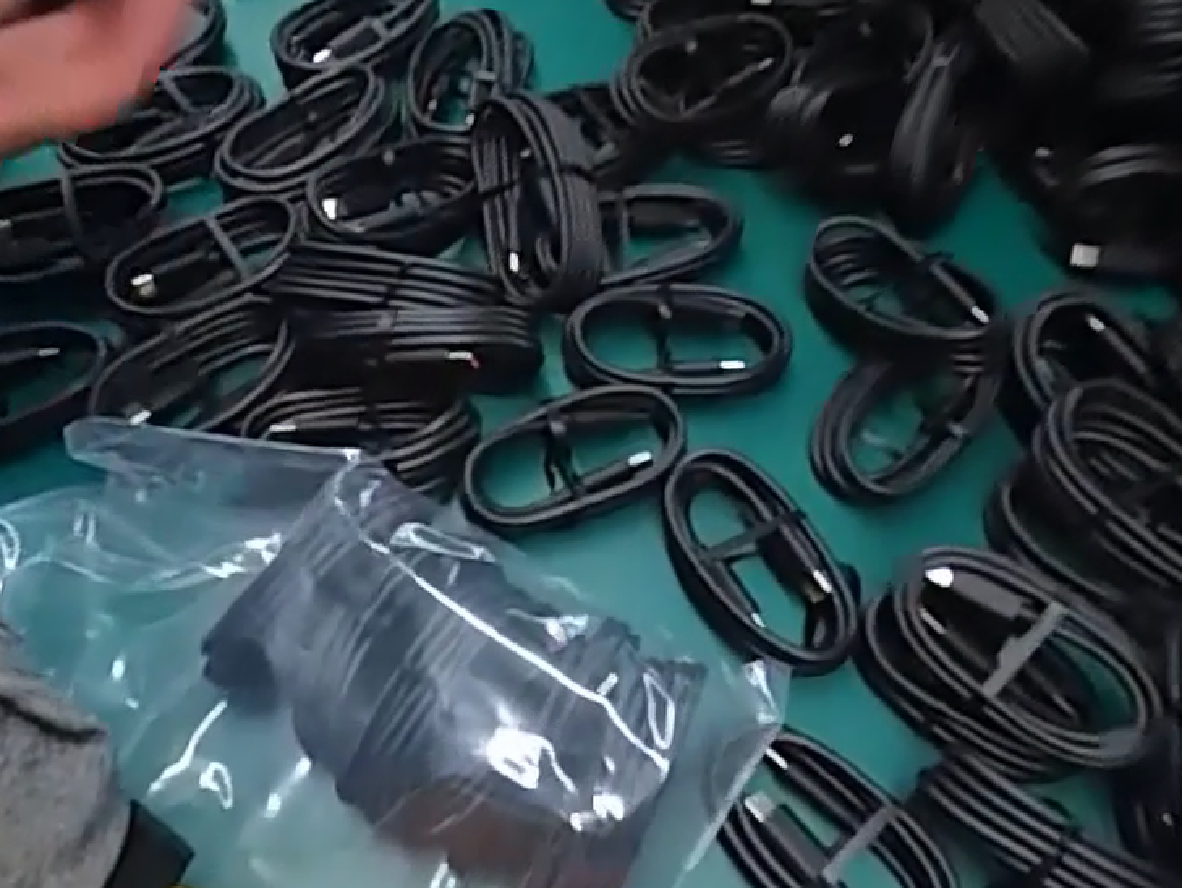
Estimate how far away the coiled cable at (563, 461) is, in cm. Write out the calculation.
Endpoints: (461, 502), (681, 414)
Actual size ≈ 7.6 cm
Size in pixels = √((681 − 461)² + (502 − 414)²) = 237 px
Focal length ≈ 1090 px
Depth = focal length × actual size ÷ size in pixels = 1090 × 7.6 ÷ 237 = 35.0 cm
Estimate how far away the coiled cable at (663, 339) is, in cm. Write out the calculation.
Endpoints: (562, 333), (791, 351)
Actual size ≈ 7.8 cm
Size in pixels = √((791 − 562)² + (351 − 333)²) = 230 px
Depth = focal length × actual size ÷ size in pixels = 1090 × 7.8 ÷ 230 = 37.0 cm
